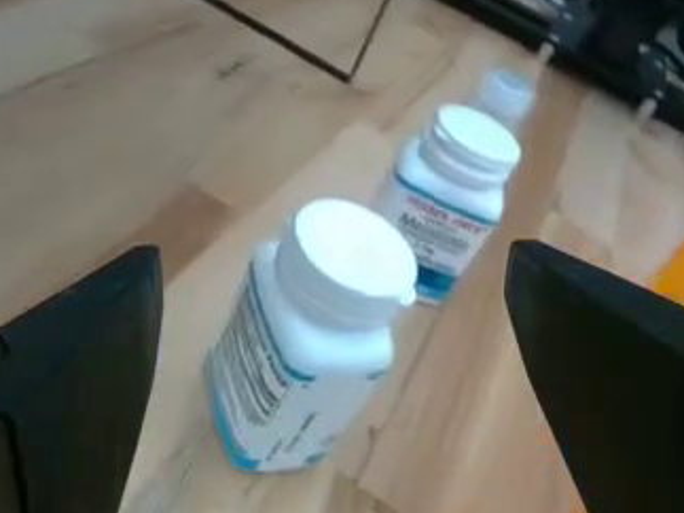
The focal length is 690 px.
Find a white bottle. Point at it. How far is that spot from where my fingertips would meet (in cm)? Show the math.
Where the fingertips would meet: pixel (334, 276), depth ≈ 11.0 cm
White bottle: pixel (299, 357), depth ≈ 19.3 cm
Ahead = object depth − fingertip depth = 19.3 − 11.0 = 8.3 cm
Right of the fingertips ≈ -0.2 cm
Down from the fingertips ≈ 3.8 cm
Straight-line distance = √(ahead² + right² + down²) = √(8.3² + (-0.2)² + 3.8²) = 9.1 cm
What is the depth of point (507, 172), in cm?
28.4
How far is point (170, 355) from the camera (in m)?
0.250
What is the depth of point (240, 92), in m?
0.418
